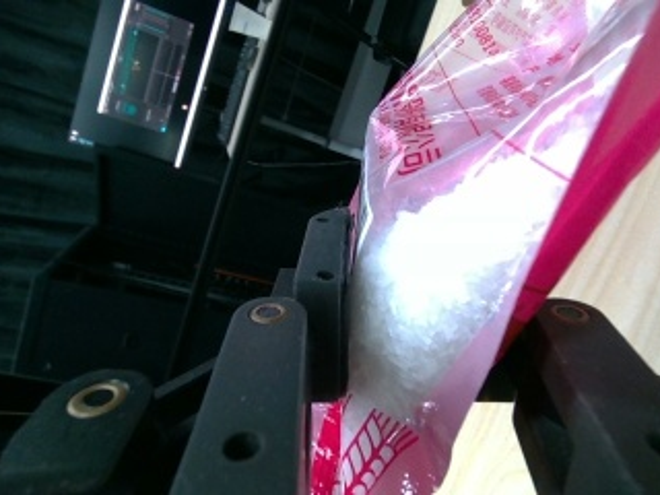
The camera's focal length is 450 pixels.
Input: Would the bag @ (463, 225) be more than 9.4 centimetres from the camera in this shot?
Output: no
Input: Does the surface at (174, 211) lie beyond 300 centimetres of the camera?
Output: no
Input: More than 7 centimetres between the camera and the surface at (611, 413)?
Output: no
Input: What distance is the surface at (106, 322) from the camera at in cm? Number only.
Output: 171
Input: Which is closer to the camera if you compare the surface at (17, 285) and the surface at (143, 287)?
Output: surface at (143, 287)
